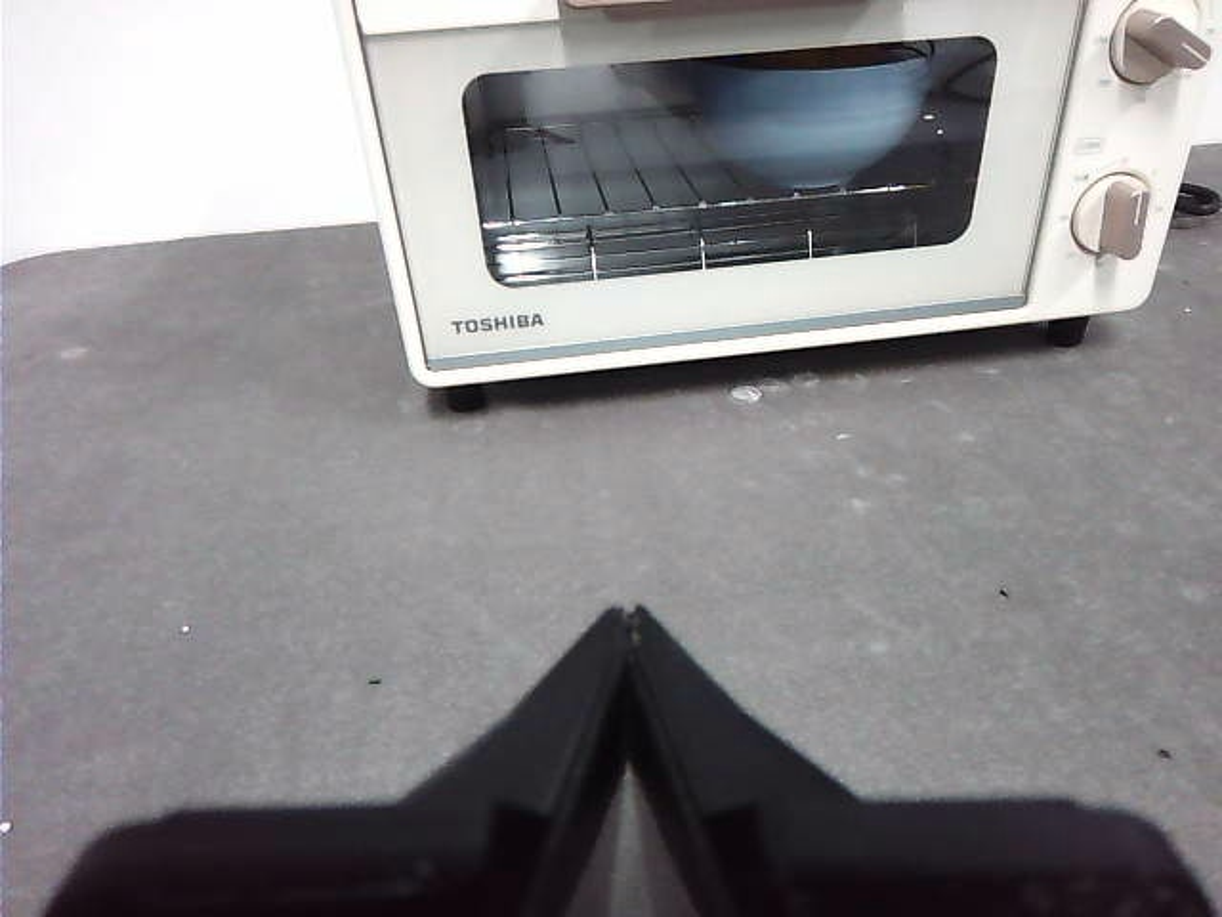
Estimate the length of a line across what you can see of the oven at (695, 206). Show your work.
Actual span ≈ 35.2 cm
Edge pixels: (377, 206), (1175, 206)
Span in pixels = 1175 − 377 = 798 px
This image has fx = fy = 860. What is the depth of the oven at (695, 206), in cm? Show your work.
Distance from the camera = focal length × actual span / span in pixels = 860 × 35.2 / 798 = 37.9 cm
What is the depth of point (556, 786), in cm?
8.1
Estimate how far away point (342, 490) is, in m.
0.37
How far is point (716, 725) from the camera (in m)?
0.09
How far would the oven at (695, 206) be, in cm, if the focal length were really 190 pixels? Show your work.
Distance from the camera = focal length × actual span / span in pixels = 190 × 35.2 / 798 = 8.4 cm
